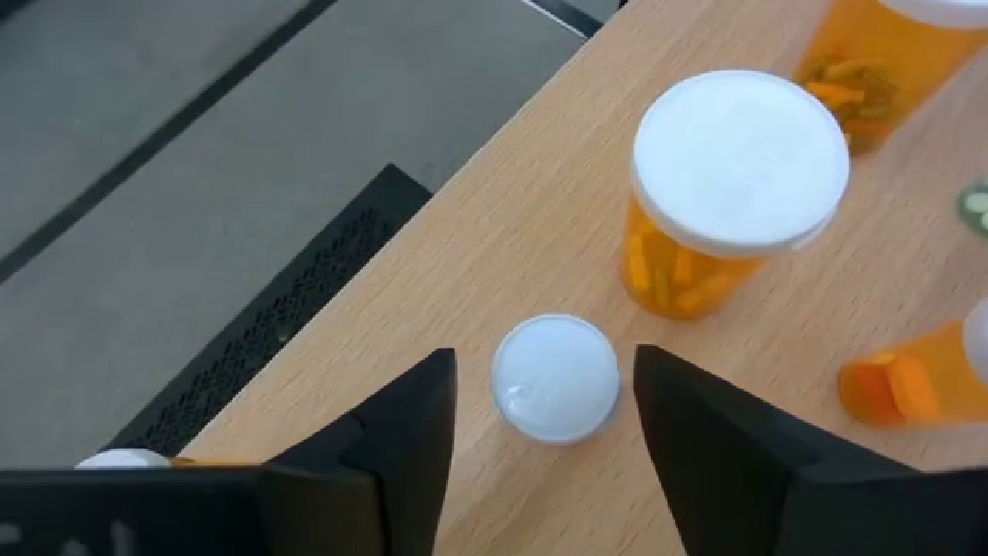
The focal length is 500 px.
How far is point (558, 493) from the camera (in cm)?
14.8
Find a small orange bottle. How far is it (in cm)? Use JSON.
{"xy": [917, 385], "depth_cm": 11.9}
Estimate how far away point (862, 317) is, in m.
0.154
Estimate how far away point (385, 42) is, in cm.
152.6
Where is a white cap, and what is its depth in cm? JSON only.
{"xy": [553, 377], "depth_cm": 9.9}
